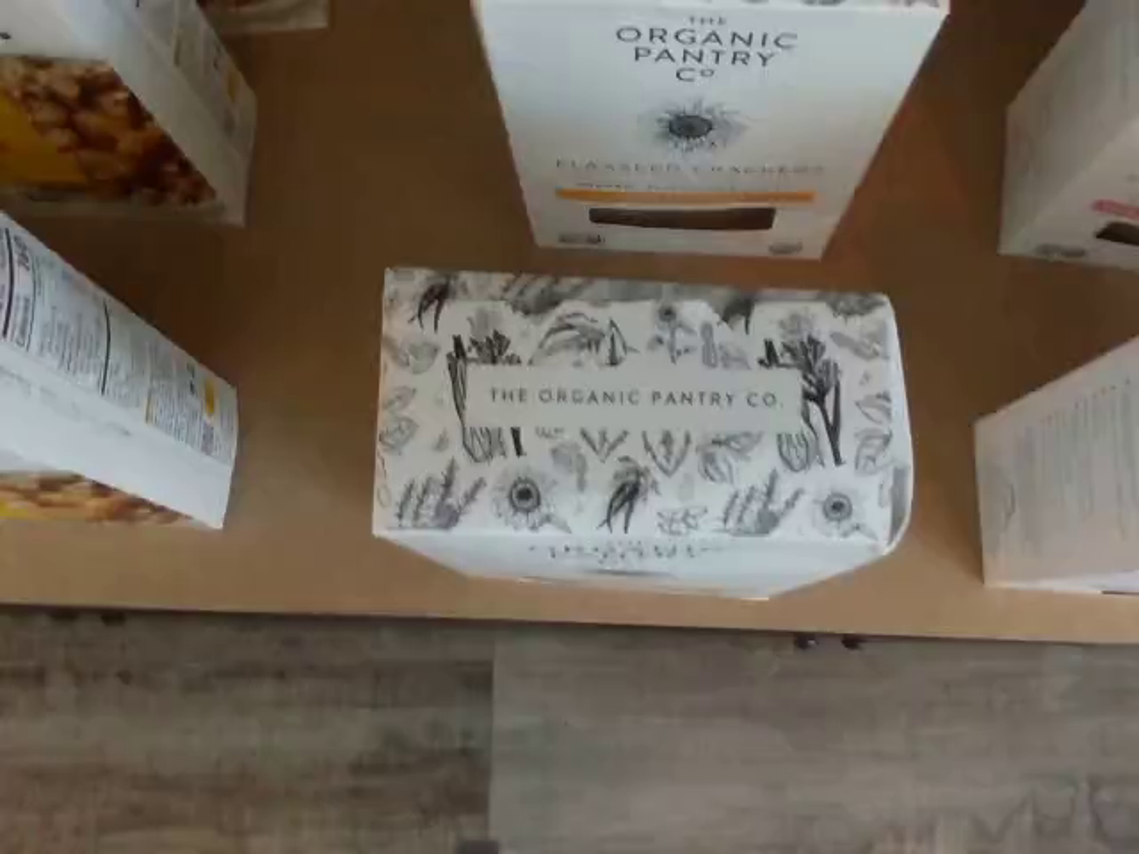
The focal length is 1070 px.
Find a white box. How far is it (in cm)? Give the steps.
Pixel: (595, 431)
Endpoints: (380, 420), (911, 452)
Size in pixels = √((911 - 380)² + (452 - 420)²) = 532 px
Real size ≈ 12.2 cm
Depth = focal length × real size / size in pixels = 1070 × 12.2 / 532 = 24.5 cm
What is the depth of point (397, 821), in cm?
47.7
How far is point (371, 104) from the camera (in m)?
0.463
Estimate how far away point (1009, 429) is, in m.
0.392
